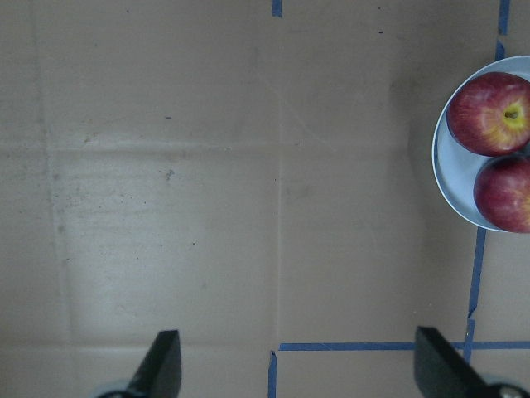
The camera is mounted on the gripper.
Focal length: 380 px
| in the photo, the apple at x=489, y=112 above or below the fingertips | above |
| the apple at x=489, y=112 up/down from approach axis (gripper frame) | 11.7 cm up |
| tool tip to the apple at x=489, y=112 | 29.5 cm |
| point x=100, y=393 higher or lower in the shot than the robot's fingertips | lower |
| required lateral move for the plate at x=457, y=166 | right |
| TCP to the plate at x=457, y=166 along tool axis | 26.2 cm |
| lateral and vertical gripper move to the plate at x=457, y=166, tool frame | 19.0 cm right and 6.8 cm up |
